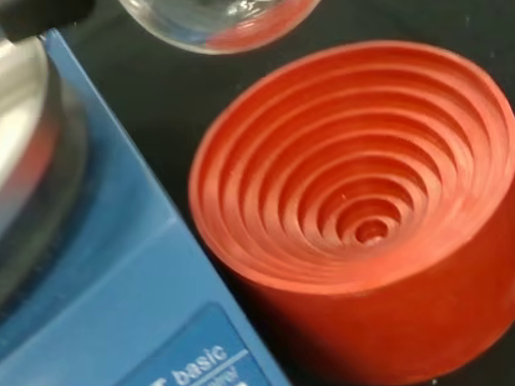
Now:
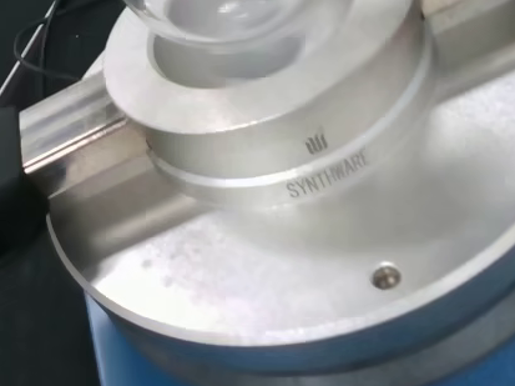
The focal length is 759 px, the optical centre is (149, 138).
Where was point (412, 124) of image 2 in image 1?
out of view
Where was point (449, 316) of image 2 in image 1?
out of view
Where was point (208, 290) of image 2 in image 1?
out of view
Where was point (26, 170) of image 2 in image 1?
out of view
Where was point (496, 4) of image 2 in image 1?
out of view
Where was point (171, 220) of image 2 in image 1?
out of view
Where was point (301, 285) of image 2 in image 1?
out of view
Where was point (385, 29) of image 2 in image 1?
out of view
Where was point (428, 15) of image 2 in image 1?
out of view
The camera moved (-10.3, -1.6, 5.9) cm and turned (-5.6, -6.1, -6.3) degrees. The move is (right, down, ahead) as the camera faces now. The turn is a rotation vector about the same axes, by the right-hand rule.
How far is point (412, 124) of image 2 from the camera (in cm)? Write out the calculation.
Match in image 1: out of view, so can't triangulate
Depth by eye ≈ 16.9 cm
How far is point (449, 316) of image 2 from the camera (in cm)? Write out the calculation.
Match in image 1: out of view, so can't triangulate
Depth by eye ≈ 15.1 cm
